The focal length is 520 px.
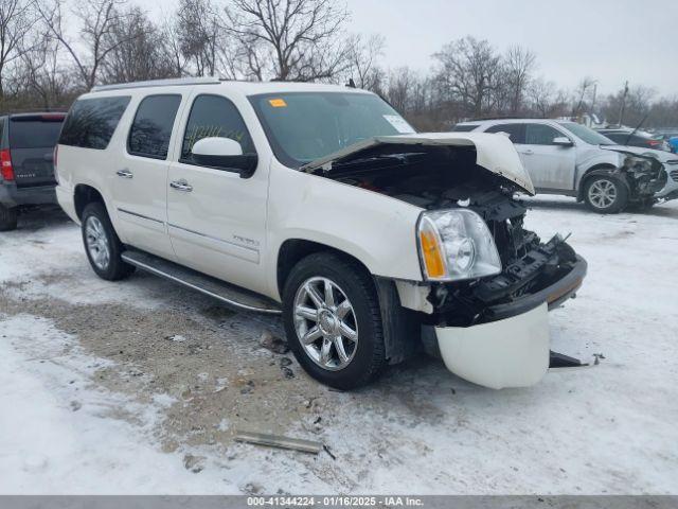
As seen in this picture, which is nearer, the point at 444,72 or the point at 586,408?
the point at 586,408

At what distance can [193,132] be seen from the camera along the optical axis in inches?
165

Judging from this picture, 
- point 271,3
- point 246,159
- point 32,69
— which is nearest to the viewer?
point 246,159

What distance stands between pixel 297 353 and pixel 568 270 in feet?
6.47

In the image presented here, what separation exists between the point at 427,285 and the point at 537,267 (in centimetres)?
107

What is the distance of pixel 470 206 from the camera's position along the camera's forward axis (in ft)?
10.6

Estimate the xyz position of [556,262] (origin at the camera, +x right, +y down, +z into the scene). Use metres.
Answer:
(1.55, 0.06, 3.73)

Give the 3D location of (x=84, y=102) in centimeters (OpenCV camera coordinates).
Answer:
(-282, -168, 580)

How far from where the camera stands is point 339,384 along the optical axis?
129 inches

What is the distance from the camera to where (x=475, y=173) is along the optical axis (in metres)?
3.60

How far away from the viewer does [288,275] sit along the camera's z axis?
359cm

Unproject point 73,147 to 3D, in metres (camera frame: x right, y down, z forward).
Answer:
(-2.92, -1.17, 5.77)

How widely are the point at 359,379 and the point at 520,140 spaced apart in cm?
897

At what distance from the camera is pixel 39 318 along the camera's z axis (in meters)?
4.66

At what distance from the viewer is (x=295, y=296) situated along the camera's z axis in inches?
135

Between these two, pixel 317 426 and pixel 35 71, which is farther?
pixel 35 71

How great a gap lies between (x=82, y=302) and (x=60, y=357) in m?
1.32

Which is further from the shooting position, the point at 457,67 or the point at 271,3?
the point at 457,67

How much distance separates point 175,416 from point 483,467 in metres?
1.76

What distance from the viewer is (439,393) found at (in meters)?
3.34

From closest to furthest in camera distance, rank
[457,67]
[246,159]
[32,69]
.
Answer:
1. [246,159]
2. [32,69]
3. [457,67]

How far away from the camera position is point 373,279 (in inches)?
121

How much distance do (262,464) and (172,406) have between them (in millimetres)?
827
